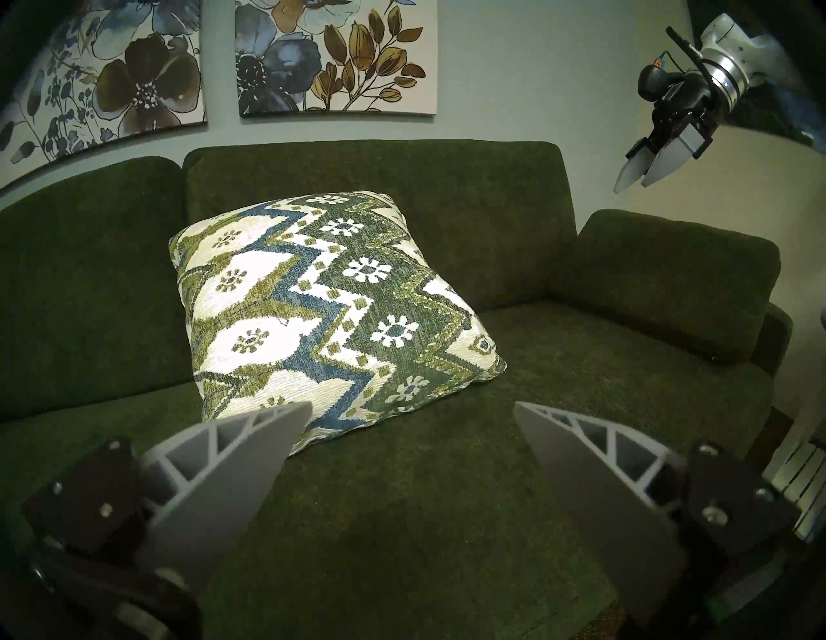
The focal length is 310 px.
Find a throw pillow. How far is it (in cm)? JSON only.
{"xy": [330, 309], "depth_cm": 35.8}
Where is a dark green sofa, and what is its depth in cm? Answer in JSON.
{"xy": [424, 515], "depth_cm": 30.7}
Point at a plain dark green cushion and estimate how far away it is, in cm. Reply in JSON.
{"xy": [669, 285], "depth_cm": 56.4}
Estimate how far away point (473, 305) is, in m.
0.77
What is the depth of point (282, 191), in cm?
59.3
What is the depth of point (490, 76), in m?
1.02
